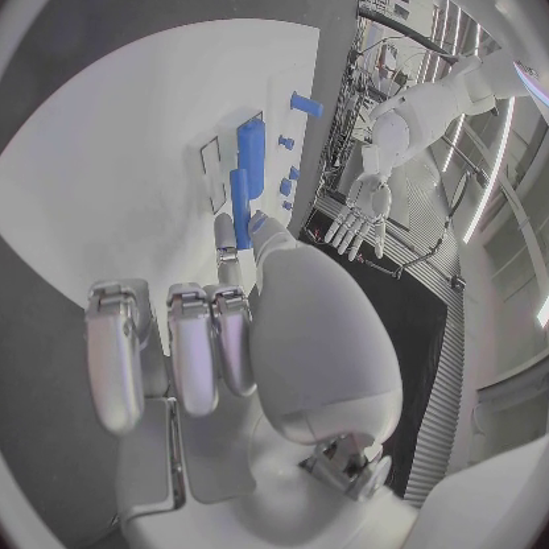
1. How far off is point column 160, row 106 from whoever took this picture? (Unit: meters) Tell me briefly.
The estimated depth of point column 160, row 106 from the camera is 0.071 meters.
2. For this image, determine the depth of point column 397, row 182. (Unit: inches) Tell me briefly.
The range from the camera to point column 397, row 182 is 30.0 inches.
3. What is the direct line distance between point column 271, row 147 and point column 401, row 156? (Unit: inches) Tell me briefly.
The distance separating point column 271, row 147 and point column 401, row 156 is roughly 10.4 inches.
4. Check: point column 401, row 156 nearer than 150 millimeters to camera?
No
